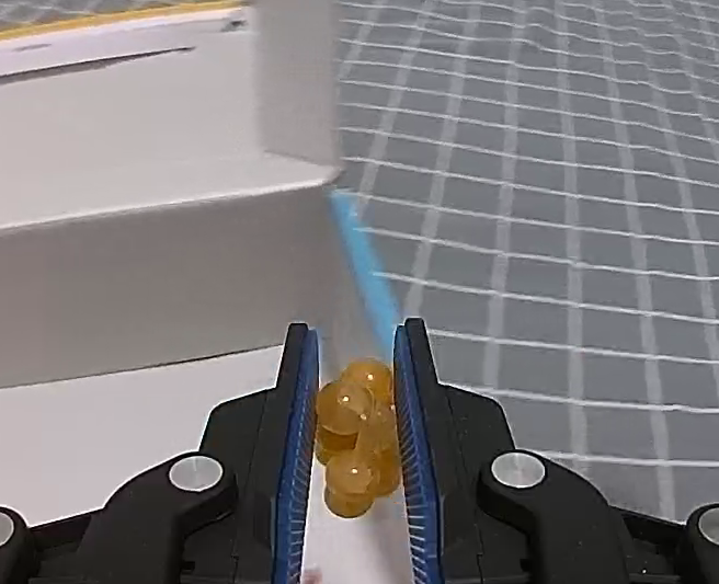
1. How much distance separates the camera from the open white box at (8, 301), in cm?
28.7 centimetres
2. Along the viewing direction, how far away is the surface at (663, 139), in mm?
543 millimetres
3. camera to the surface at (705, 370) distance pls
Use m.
0.380 metres
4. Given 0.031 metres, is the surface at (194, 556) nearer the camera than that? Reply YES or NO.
NO
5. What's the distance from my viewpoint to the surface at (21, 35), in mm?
427 millimetres
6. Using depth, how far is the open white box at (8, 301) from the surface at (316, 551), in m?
0.186 metres
